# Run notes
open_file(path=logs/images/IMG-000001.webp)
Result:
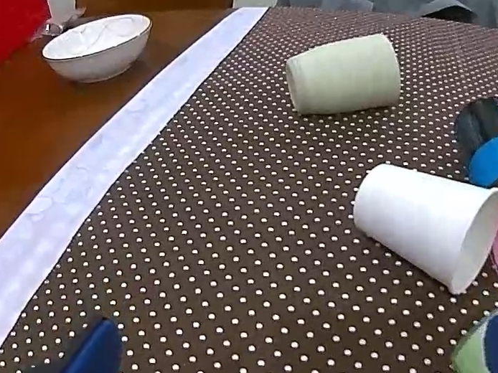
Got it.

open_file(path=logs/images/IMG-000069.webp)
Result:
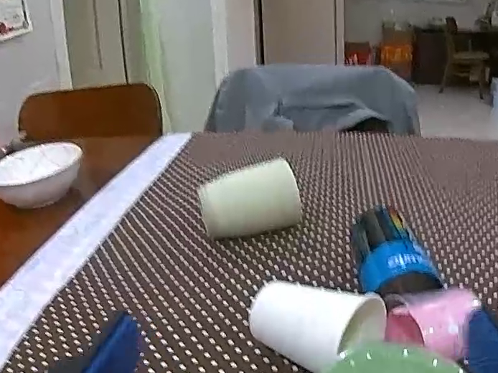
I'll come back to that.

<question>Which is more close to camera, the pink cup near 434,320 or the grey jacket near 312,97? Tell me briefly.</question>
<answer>The pink cup, it seems.</answer>
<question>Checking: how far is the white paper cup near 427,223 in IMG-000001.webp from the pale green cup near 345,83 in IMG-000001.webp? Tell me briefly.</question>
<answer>My estimate is 210mm.</answer>
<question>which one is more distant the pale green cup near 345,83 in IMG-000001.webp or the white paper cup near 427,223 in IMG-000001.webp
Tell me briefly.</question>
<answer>The pale green cup, by depth.</answer>
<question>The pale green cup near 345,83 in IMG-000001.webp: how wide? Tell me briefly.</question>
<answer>Maybe 75mm.</answer>
